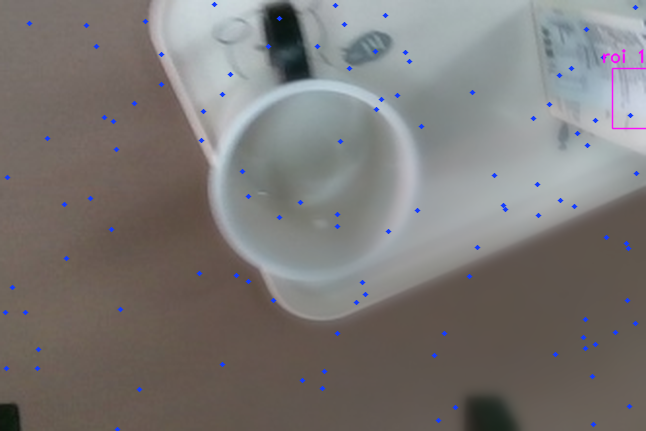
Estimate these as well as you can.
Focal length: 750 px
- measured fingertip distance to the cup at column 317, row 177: 26.9 cm
